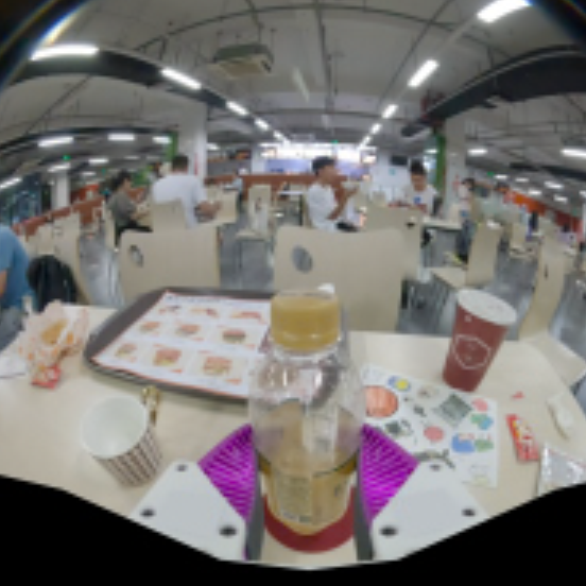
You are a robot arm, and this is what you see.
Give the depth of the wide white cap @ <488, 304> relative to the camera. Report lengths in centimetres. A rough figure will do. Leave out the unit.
30
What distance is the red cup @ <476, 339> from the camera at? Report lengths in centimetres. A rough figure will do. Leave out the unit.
28
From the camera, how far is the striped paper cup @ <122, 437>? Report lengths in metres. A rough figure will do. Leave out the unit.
0.22
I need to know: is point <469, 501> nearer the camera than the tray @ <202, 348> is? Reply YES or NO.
YES
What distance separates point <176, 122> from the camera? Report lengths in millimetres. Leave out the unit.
5873
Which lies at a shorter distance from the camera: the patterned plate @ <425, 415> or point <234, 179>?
patterned plate @ <425, 415>
